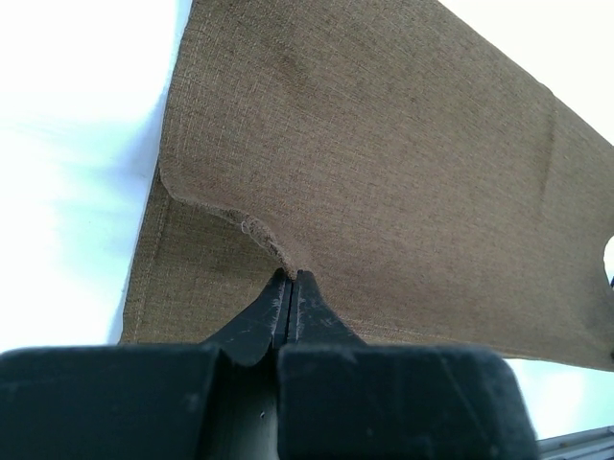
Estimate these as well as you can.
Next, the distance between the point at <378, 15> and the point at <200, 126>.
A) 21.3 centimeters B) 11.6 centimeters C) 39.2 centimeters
B)
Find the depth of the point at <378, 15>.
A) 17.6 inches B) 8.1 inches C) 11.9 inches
B)
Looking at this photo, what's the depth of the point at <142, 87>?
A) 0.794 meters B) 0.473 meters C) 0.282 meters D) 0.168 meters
D)
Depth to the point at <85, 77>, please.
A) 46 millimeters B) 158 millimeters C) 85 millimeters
B)
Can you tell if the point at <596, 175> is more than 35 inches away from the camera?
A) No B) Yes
A)
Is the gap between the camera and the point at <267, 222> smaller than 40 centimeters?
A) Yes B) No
A)
